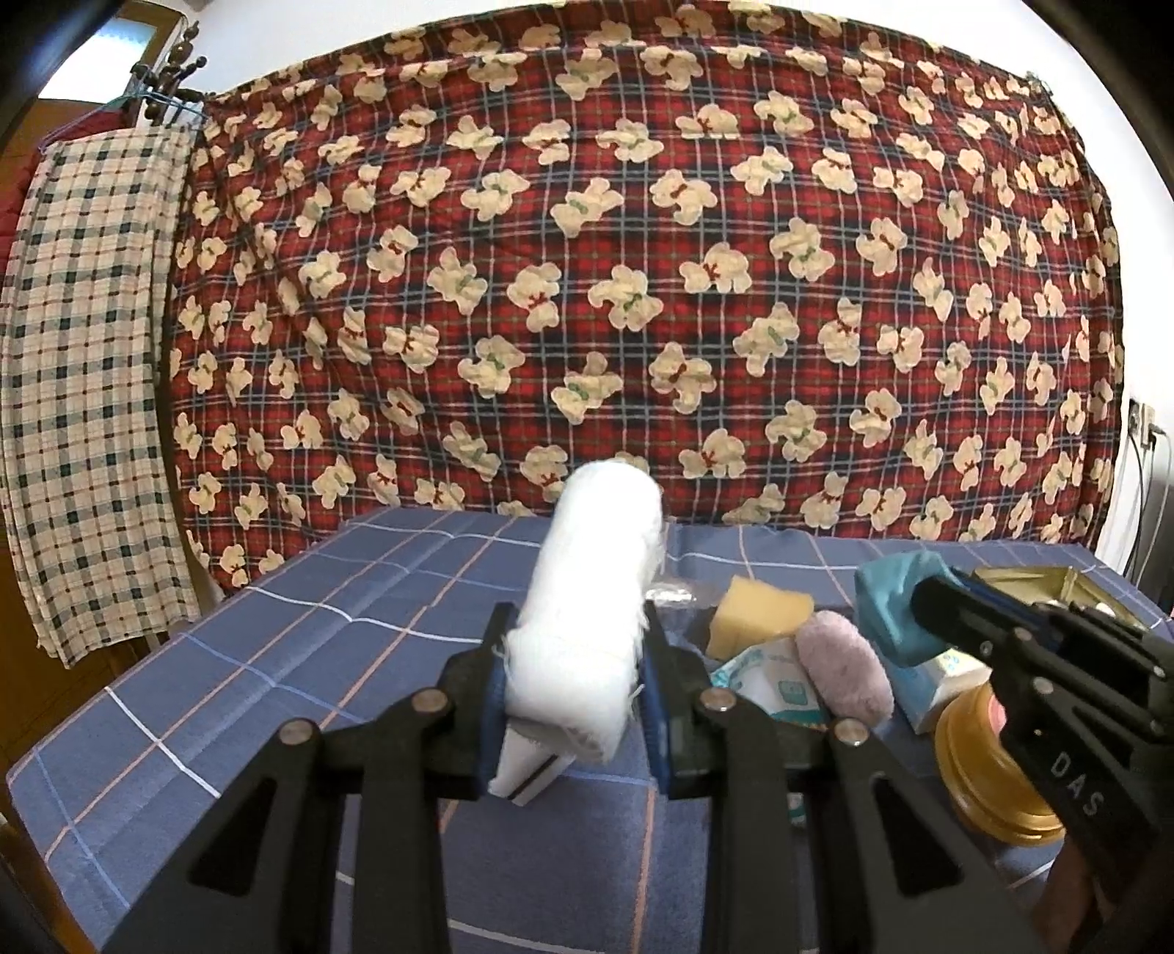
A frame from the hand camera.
Query: Which way should the wrist shift in the image, left or right, to go from hovering above the yellow sponge block at x=752, y=614 to hovering above the white gauze roll?
Result: Left
Query: A tray lid slides in from the camera's right side. Which is hidden first: the yellow sponge block at x=752, y=614 or the white gauze roll?
Result: The yellow sponge block
